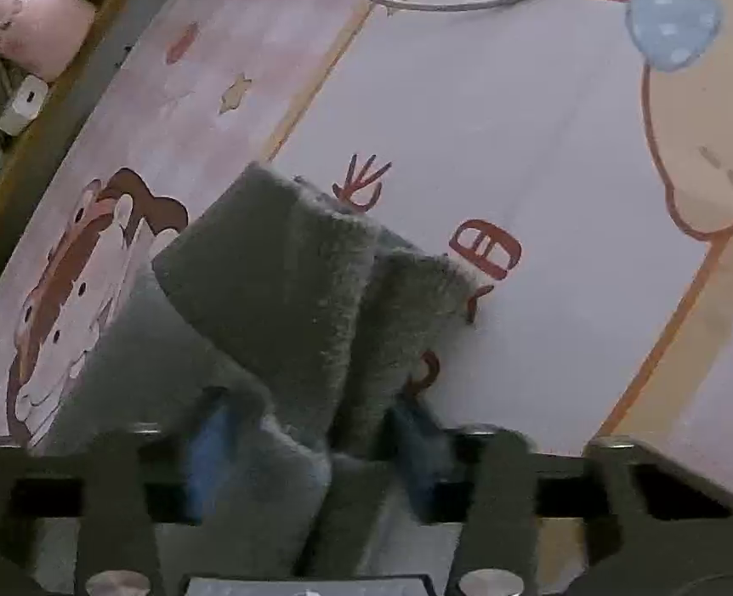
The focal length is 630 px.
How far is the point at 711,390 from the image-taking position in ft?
0.403

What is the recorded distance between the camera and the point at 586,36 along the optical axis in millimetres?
179

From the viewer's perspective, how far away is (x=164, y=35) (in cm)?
46.4

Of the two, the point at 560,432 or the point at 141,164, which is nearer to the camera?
the point at 560,432

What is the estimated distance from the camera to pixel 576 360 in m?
0.149

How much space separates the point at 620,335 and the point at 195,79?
325 millimetres

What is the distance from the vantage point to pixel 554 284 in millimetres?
160

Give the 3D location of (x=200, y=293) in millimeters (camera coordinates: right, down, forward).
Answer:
(-42, -1, 158)

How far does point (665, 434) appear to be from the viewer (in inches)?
4.98

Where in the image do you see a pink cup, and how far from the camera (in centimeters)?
(2, 8), 44.6 centimeters

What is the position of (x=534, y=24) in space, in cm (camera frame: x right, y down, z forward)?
(5.9, -9.1, 19.6)

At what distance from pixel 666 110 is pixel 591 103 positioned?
25 millimetres

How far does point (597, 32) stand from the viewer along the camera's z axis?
176mm

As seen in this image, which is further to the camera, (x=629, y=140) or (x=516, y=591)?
(x=629, y=140)

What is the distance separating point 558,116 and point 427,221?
0.053 m

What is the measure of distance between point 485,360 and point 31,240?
1.566 feet

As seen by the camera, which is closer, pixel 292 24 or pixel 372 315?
pixel 372 315

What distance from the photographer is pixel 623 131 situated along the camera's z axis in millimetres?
160
